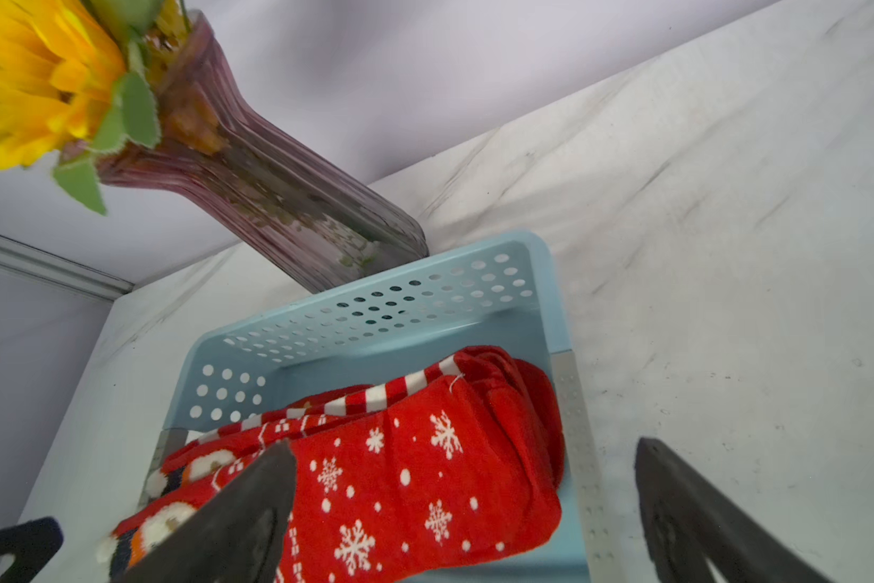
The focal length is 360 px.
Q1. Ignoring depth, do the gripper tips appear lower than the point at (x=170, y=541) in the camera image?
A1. No.

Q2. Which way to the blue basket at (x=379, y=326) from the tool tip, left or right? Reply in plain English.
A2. The blue basket lies to the gripper's left.

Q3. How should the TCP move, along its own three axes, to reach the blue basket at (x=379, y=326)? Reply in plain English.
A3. The fingertips will meet the blue basket at (x=379, y=326) after a gripper-frame move of 6.4 cm to the left, 8.0 cm down and 16.1 cm forward.

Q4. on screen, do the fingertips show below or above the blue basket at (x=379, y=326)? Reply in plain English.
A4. The fingertips appear below the blue basket at (x=379, y=326) in the image.

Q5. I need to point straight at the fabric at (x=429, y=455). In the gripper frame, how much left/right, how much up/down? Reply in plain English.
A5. To center the fabric at (x=429, y=455) on the tool axis, the gripper moves 1.8 cm to the left and 9.5 cm down.

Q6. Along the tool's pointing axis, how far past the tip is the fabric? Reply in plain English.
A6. For the fingertips to be even with the fabric, the arm must advance 7.0 cm.

